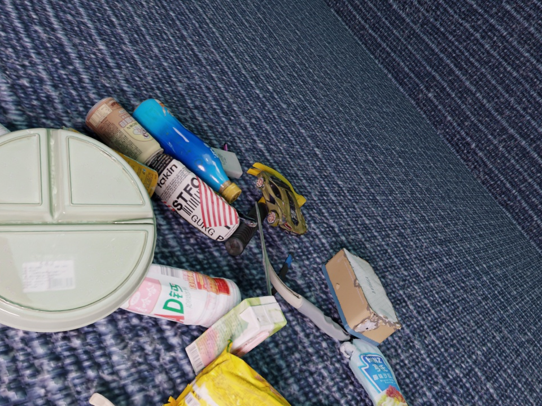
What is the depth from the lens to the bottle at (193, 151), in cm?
83.8
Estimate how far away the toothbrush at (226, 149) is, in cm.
96.3
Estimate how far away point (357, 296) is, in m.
0.885
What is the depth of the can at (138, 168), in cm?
71.1
